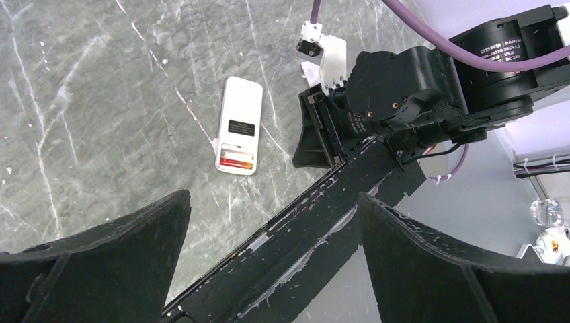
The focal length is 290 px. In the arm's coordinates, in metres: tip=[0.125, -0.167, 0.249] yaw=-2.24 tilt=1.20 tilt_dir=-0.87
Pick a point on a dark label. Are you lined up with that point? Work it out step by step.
Dark label: pixel (242, 128)
Spot straight below the gripper: (190, 222)
Error right in the picture ≈ 0.054 m
Error up in the picture ≈ 0.125 m
Picture right, in the arm's axes = (cos(yaw), sin(yaw)) = (cos(-2.24), sin(-2.24)) = (-0.620, -0.784)
Picture up, in the arm's axes = (-sin(yaw), cos(yaw)) = (0.784, -0.620)
Move = error right · picture right + error up · picture up = 0.054 · (-0.620, -0.784) + 0.125 · (0.784, -0.620) = (0.065, -0.120) m
Goal = tip + move = (0.125, -0.167) + (0.065, -0.120) = (0.190, -0.287) m
Length of the move = √(0.065² + (-0.120)²) = 0.136 m
Lined up (within 0.02 m)? 0.136 ≥ 0.02, so no
